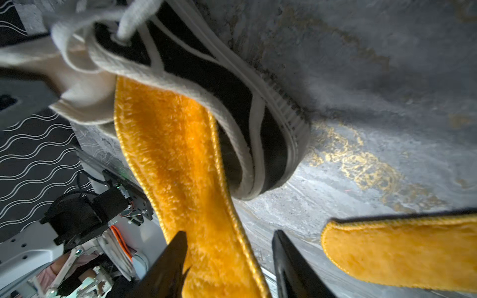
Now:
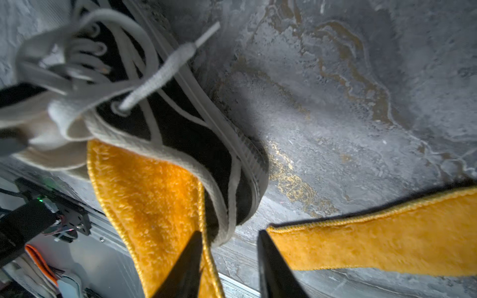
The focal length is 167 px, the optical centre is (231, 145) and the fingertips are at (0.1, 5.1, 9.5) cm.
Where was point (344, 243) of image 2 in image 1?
[460, 252]
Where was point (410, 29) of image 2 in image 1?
out of view
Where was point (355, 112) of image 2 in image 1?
out of view
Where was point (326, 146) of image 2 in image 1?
[420, 105]
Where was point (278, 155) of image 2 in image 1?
[341, 127]
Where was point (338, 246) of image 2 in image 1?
[447, 257]
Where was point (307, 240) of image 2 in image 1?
[390, 242]
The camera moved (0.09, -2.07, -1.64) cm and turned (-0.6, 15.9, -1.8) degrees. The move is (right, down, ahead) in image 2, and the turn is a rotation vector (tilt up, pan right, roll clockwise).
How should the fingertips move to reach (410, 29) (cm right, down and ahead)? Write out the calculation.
Match in image 1: out of view, so can't triangulate
Estimated depth ≈ 10.2 cm
Right of the camera ≈ 11.0 cm
Down from the camera ≈ -6.6 cm
From the fingertips = (right, down, depth) - fingertips = (11.0, -6.6, 10.2) - (0.1, 5.1, 9.5) = (10.9, -11.7, 0.7) cm
Between the fingers? no
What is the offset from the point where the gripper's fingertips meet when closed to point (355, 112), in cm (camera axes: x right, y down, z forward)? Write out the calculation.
Match in image 1: out of view, so can't triangulate
Estimated depth ≈ 12.7 cm
Right of the camera = (x - centre x) × depth / focal length = (355 - 231) × 12.7 / 167 = 9.4 cm
Down from the camera = (y - centre y) × depth / focal length = (112 - 145) × 12.7 / 167 = -2.5 cm
From the fingertips = (right, down, depth) - fingertips = (9.4, -2.5, 12.7) - (0.1, 5.1, 9.5) = (9.3, -7.6, 3.2) cm
Between the fingers? no
